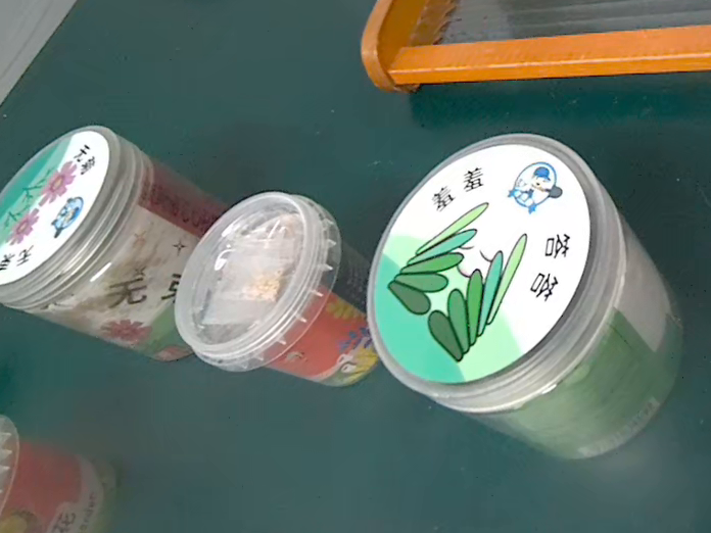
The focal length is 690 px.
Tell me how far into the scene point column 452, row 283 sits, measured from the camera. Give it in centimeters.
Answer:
approx. 22.1 centimeters
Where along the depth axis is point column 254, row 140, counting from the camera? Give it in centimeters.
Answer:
approx. 48.4 centimeters
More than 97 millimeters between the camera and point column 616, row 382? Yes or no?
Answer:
yes
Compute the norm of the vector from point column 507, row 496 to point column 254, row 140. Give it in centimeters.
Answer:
approx. 28.8 centimeters
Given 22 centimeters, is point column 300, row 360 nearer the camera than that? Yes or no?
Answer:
no
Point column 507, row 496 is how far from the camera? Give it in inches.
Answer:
approx. 10.8 inches
